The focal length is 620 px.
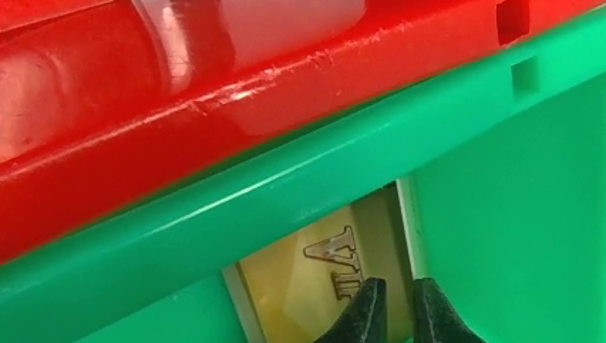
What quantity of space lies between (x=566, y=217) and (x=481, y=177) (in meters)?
0.027

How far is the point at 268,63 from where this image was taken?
0.082 metres

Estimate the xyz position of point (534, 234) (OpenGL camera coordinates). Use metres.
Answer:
(0.059, -0.016, -0.150)

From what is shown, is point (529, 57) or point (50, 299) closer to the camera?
point (50, 299)

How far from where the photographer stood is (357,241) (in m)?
0.178

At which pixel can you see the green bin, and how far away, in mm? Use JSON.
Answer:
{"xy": [532, 188], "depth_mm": 144}

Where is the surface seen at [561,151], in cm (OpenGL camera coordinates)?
(5.7, 0.5, -13.2)

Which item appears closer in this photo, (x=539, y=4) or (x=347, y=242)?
(x=539, y=4)

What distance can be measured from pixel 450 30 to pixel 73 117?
5.4 centimetres

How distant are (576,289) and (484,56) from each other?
77 millimetres

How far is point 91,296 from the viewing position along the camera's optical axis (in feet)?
0.243

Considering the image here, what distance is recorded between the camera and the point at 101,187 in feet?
0.243

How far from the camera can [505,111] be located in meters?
0.101

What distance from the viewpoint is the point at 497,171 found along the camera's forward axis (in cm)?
15.2

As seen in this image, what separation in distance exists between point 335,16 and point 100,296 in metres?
0.052

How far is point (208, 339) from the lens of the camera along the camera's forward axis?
0.175 meters

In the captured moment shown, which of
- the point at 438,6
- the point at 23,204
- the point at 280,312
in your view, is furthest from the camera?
the point at 280,312

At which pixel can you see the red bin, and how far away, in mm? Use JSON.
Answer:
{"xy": [6, 88], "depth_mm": 97}

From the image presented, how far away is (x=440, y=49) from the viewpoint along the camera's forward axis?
0.094 m
